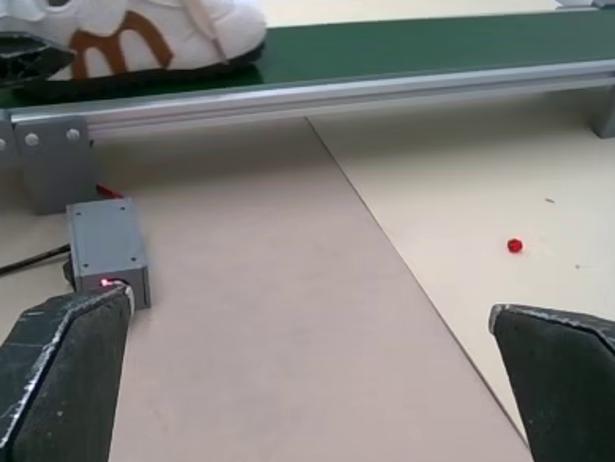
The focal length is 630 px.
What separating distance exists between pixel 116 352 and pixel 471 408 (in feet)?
0.877

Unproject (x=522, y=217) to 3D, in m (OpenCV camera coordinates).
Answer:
(0.153, -0.009, 0.456)

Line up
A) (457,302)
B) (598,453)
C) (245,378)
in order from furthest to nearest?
(457,302), (245,378), (598,453)

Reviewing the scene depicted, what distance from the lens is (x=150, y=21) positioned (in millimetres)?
377

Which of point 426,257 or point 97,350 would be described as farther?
point 426,257

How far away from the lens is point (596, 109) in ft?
1.921

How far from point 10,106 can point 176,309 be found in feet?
0.502

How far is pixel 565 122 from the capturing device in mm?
563

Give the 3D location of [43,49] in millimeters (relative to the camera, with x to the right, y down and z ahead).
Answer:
(-148, -101, 350)

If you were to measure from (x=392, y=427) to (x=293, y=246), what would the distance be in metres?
0.140

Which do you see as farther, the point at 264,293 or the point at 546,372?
the point at 264,293

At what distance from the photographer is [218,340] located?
335 mm

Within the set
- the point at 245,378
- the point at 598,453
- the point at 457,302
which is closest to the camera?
the point at 598,453

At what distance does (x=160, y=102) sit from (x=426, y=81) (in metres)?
0.186

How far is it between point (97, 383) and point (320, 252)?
322mm

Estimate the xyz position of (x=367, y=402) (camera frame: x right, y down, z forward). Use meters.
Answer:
(0.031, 0.088, 0.318)

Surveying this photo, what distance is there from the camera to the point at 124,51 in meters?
0.379

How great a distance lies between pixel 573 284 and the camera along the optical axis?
0.408 m

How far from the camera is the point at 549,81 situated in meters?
0.497

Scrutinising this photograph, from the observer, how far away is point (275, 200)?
1.430 feet

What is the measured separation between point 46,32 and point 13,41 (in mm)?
20

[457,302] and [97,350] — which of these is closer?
[97,350]

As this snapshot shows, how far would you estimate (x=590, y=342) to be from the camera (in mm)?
78
